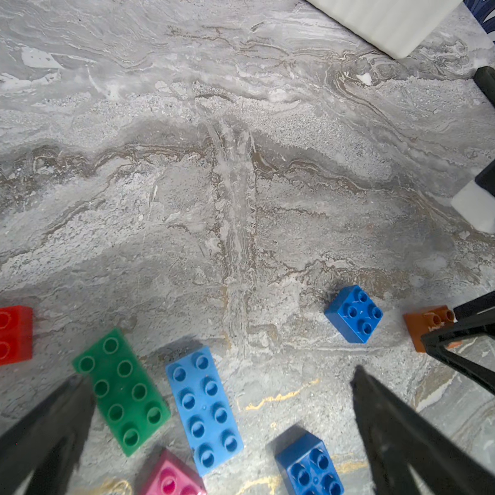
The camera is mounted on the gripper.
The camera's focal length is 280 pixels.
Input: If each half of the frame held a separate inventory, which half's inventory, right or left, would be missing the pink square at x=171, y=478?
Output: right
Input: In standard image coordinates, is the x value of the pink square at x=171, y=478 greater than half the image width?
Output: no
